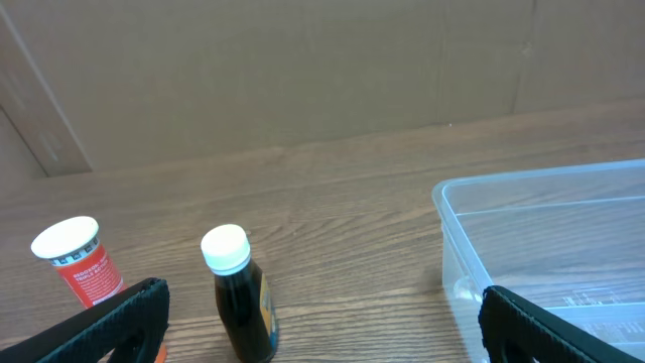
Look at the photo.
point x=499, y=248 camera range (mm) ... 286
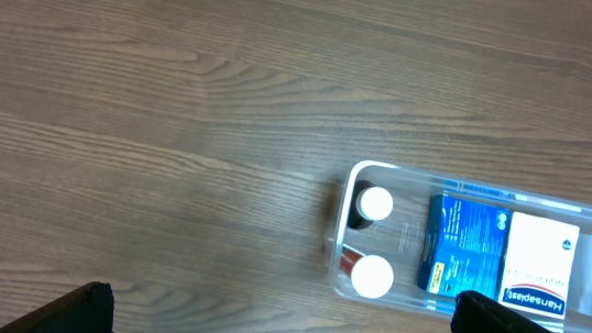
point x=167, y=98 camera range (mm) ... 427
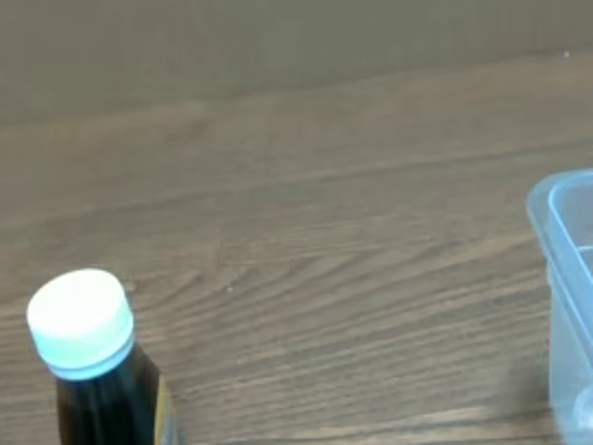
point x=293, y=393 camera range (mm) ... 324
